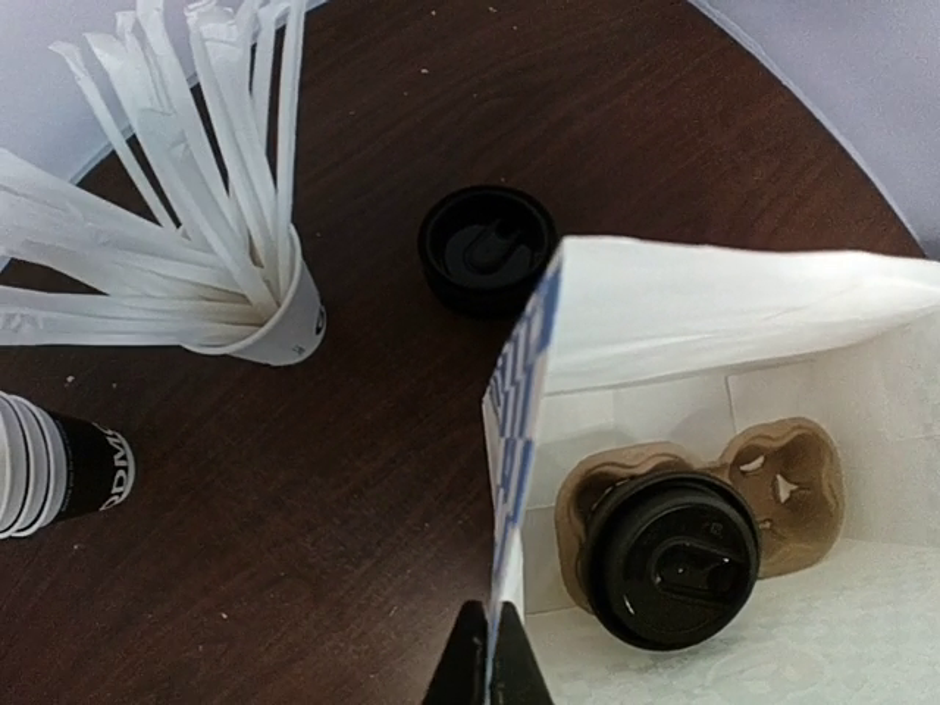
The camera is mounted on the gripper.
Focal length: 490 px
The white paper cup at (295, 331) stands 10.2 centimeters high.
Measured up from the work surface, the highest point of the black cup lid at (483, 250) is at 5.0 centimeters.
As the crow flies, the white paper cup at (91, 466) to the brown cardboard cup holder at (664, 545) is 34.6 centimeters.
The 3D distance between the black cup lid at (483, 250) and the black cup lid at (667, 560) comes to 22.3 centimeters.
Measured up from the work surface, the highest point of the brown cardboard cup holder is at 13.3 centimeters.
